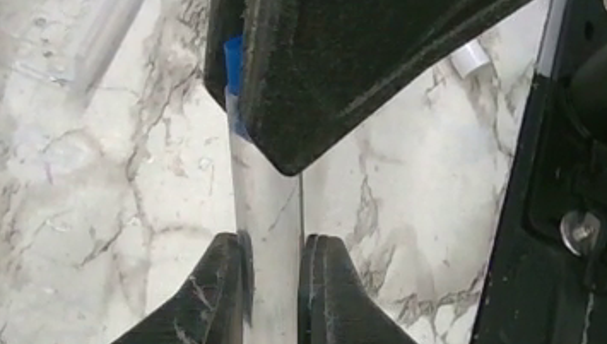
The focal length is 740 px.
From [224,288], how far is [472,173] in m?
0.337

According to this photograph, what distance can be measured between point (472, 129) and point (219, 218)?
0.542 feet

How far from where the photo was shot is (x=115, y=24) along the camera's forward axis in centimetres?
40.0

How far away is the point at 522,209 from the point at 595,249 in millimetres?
47

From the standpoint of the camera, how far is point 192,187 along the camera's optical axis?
37.9cm

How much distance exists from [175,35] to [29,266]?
146mm

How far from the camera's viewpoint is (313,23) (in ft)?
0.357

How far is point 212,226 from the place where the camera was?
37.4cm

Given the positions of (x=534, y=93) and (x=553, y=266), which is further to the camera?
(x=534, y=93)

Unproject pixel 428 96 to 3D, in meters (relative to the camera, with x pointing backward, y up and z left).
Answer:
(-0.441, 0.045, -0.075)

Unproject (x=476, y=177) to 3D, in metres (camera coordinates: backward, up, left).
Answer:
(-0.430, -0.003, -0.100)

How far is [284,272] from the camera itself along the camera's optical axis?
13.2cm

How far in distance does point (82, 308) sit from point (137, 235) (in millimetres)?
43

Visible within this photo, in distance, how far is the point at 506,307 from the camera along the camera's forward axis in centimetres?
40.4

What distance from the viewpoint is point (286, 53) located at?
0.358ft

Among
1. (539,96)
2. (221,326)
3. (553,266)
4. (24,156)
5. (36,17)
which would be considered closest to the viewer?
(221,326)

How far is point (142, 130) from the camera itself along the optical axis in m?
0.382

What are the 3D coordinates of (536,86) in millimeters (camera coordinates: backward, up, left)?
(-464, 54, -147)

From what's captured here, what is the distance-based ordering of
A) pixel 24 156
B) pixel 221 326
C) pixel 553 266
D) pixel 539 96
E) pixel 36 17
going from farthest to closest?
pixel 539 96 > pixel 553 266 > pixel 36 17 > pixel 24 156 > pixel 221 326

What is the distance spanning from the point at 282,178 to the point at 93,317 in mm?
243

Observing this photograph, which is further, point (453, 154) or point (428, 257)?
point (453, 154)

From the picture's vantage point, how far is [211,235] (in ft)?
1.221
